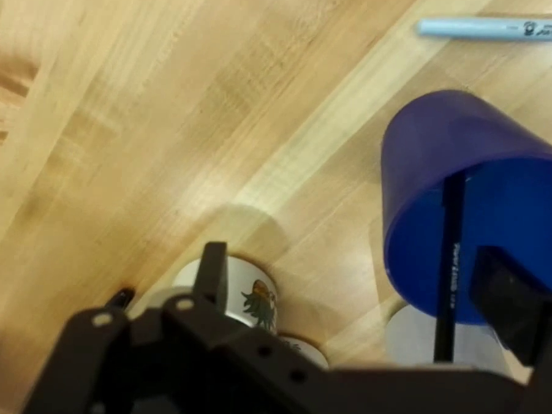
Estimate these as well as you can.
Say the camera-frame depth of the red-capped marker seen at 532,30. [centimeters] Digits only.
21.0

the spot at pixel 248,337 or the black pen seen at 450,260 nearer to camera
spot at pixel 248,337

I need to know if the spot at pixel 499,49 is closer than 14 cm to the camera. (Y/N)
N

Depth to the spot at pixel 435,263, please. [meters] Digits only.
0.207

